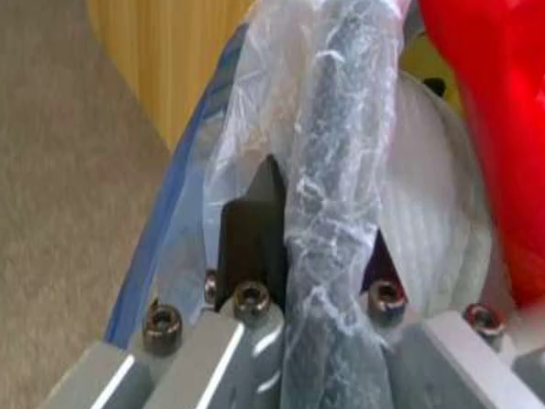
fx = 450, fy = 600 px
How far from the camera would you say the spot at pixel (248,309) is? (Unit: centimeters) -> approximately 8.9 cm
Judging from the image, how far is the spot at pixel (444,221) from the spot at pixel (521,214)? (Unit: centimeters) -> approximately 2.1 cm
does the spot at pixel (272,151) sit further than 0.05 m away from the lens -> yep
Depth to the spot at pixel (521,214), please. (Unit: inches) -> approximately 5.2 in
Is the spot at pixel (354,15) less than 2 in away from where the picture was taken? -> nope
